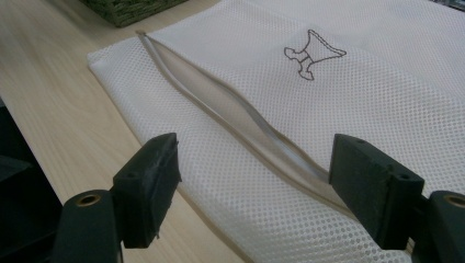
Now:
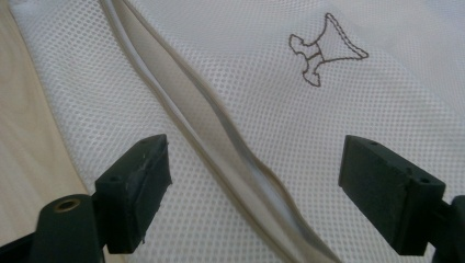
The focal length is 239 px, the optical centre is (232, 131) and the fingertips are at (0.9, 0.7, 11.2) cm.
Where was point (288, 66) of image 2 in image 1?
[286, 68]
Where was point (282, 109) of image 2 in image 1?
[288, 98]
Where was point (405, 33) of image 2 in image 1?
[377, 34]
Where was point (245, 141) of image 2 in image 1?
[266, 120]
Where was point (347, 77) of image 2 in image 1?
[333, 70]
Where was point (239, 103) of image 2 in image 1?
[256, 96]
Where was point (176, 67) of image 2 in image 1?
[206, 83]
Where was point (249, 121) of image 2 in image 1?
[266, 107]
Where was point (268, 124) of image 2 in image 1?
[279, 109]
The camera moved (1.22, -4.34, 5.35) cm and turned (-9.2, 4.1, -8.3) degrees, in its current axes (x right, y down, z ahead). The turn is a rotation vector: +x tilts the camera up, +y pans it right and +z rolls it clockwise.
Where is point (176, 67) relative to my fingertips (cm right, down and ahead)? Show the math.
Match in image 1: (206, 83)
Lens distortion: small
With the camera's turn undone = (206, 83) rotated by (9.2, -4.1, 8.3) degrees = (197, 36)
Shift in y = 36 − 67 = -31 px
Pixels from centre = 36 − 131 = -95 px
Depth = (focal length × move down − pixels from centre × move ahead) / shift = (239 × (-4.34) − (-95) × 5.35) / (-31) = (-1037.26 − (-508.25)) / (-31) = -529.01 / (-31) = 17.1 cm
Right of the camera = (x − centre x) × depth / focal length = (176 − 232) × 17.1 / 239 = -4.0 cm
Down from the camera = (y − centre y) × depth / focal length = (67 − 131) × 17.1 / 239 = -4.6 cm
From the fingertips = (right, down, depth) − fingertips = (-4.0, -4.6, 17.1) − (0.9, 0.7, 11.2) = (-4.9, -5.3, 5.9) cm
Would the fingertips close on that exact spot? no
